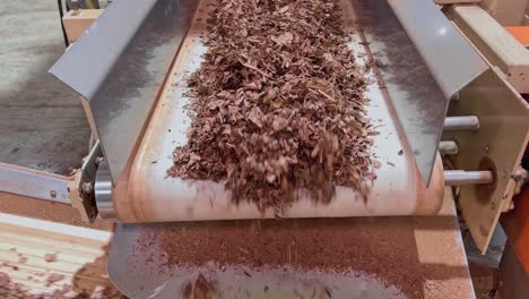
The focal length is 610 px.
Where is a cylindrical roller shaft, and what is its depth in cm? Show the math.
Location: (104, 191)
Opposite edges: (101, 161), (106, 218)
Span in pixels = sqrt((106 - 101)**2 + (218 - 161)**2) = 57 px
Actual span ~ 11.0 cm
Distance from the camera = focal length * actual span / span in pixels = 610 * 11.0 / 57 = 117.7 cm
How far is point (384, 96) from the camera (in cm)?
136.9
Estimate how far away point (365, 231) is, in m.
1.36
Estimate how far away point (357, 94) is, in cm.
136.4
